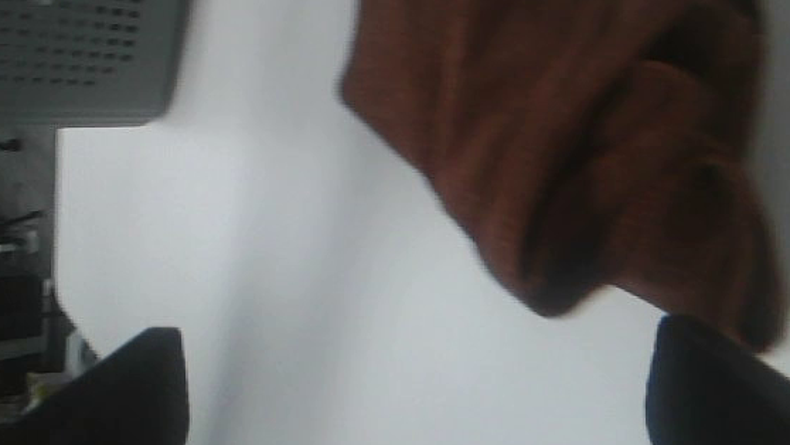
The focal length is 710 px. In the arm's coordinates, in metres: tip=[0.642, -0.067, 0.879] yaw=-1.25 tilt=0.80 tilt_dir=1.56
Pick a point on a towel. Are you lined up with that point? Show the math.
Towel: at (568, 129)
Going straight down, the gripper lands at: (646, 280)
Gap right in the picture: about -0.019 m
Gap up in the picture: about 0.039 m
Picture right, in the arm's axes = (cos(yaw), sin(yaw)) = (cos(-1.25), sin(-1.25)) = (0.315, -0.949)
Picture up, in the arm's axes = (-sin(yaw), cos(yaw)) = (0.949, 0.315)
Move = gap right * picture right + gap up * picture up = -0.019 * (0.315, -0.949) + 0.039 * (0.949, 0.315) = (0.031, 0.030) m
New position = tip + move = (0.642, -0.067) + (0.031, 0.030) = (0.673, -0.037) m
Distance to move = sqrt(0.031^2 + 0.030^2) = 0.043 m
Lined up (within 0.02 m)? 0.043 >= 0.02, so no
